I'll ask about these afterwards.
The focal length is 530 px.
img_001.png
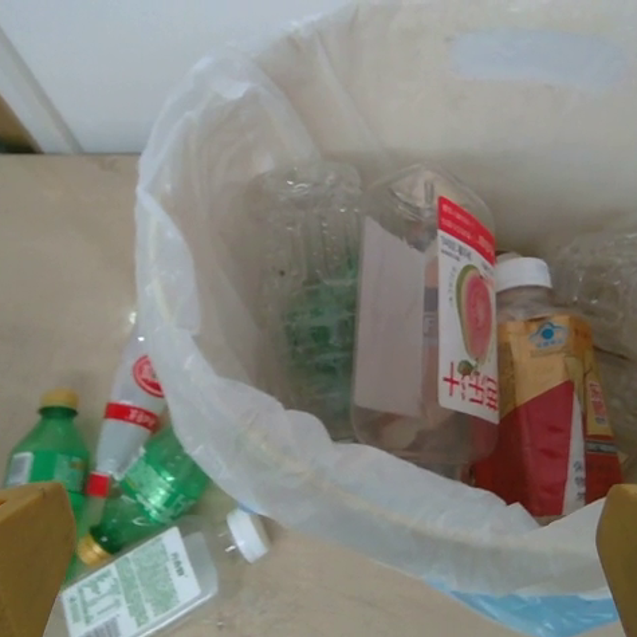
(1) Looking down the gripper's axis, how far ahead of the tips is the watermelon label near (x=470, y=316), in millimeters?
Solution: About 136 millimetres
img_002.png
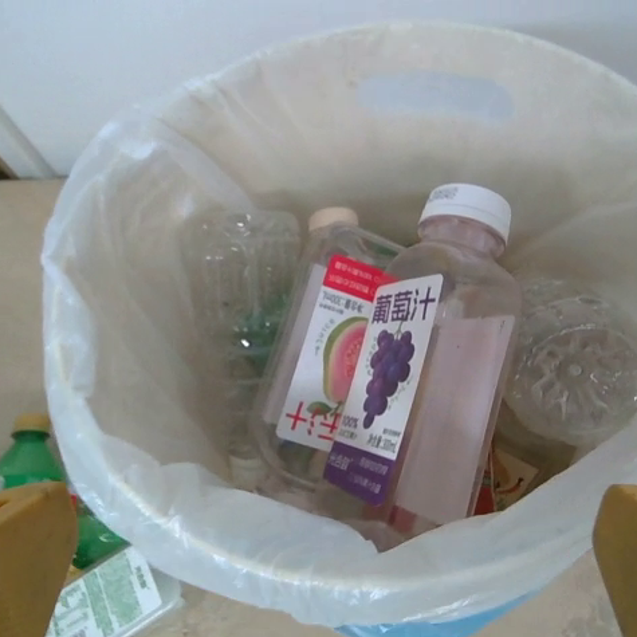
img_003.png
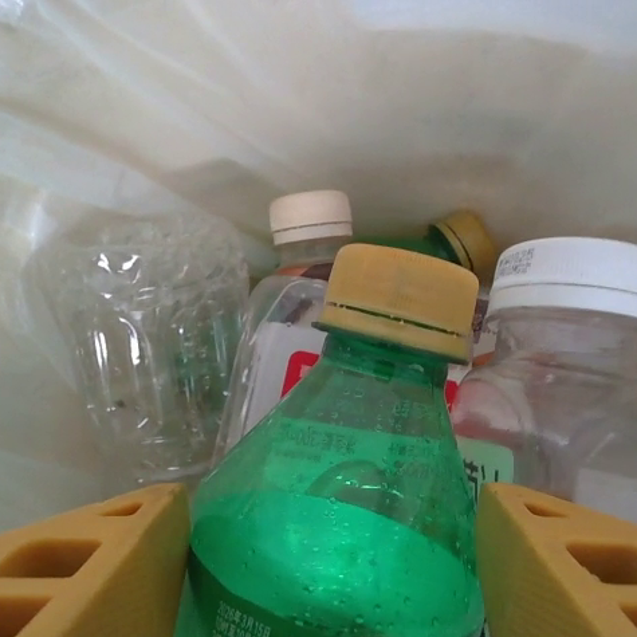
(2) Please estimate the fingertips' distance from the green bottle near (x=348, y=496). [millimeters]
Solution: About 8 millimetres
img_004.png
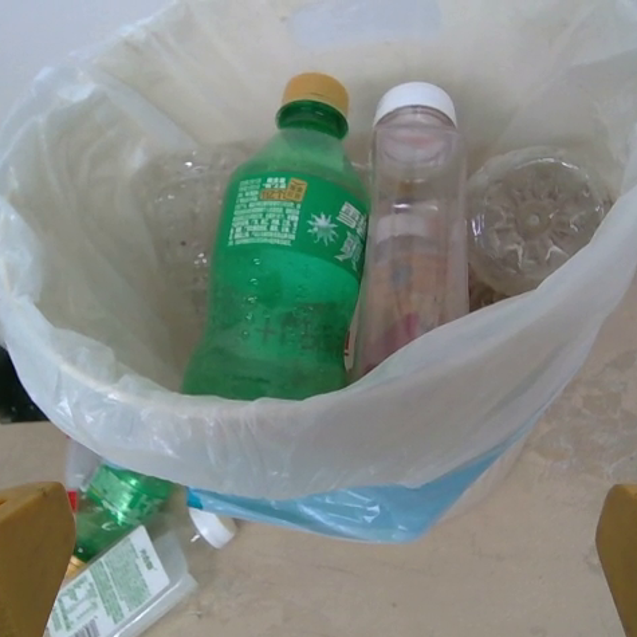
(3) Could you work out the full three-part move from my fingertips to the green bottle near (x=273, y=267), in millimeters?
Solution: Left 22 millimetres, then up 4 millimetres, then forward 108 millimetres
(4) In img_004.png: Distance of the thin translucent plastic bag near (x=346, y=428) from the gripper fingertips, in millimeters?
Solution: About 48 millimetres
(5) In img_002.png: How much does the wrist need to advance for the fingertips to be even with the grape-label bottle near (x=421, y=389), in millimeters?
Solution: About 100 millimetres
